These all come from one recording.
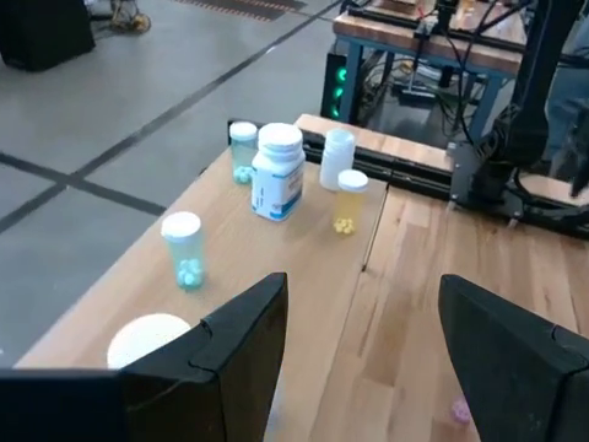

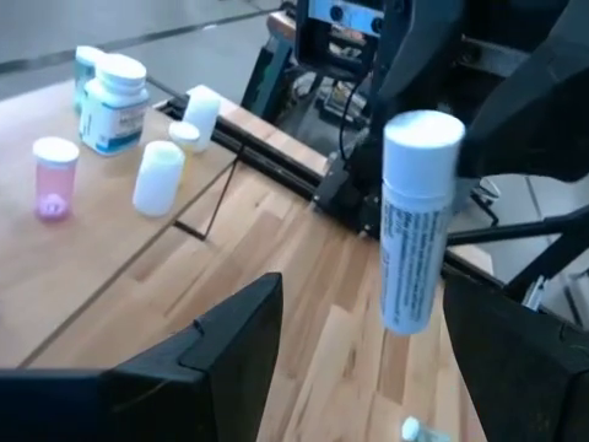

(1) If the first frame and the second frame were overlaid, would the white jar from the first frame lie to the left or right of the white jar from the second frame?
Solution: right
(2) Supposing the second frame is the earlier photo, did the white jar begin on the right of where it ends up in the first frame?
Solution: no
